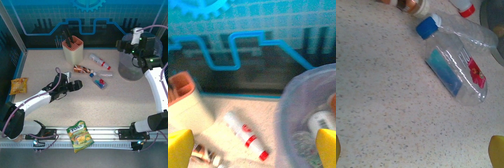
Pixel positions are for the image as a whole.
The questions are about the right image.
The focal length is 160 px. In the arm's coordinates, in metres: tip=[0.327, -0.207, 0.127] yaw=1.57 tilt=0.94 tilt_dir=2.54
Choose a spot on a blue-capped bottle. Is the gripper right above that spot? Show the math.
Blue-capped bottle: pixel (453, 68)
Where the gripper would land: (353, 135)
Offset right in the picture ≈ 0.126 m
Offset up in the picture ≈ 0.096 m
Picture right, in the arm's axes = (cos(yaw), sin(yaw)) = (cos(1.57), sin(1.57)) = (0.001, 1.000)
Picture up, in the arm's axes = (-sin(yaw), cos(yaw)) = (-1.000, 0.001)
Move = offset right × picture right + offset up × picture up = 0.126 × (0.001, 1.000) + 0.096 × (-1.000, 0.001) = (-0.096, 0.126) m
Target = tip + move = (0.327, -0.207) + (-0.096, 0.126) = (0.231, -0.081) m
Length of the move = √((-0.096)² + 0.126²) = 0.158 m
Lined up (within 0.02 m)? 0.158 ≥ 0.02, so no
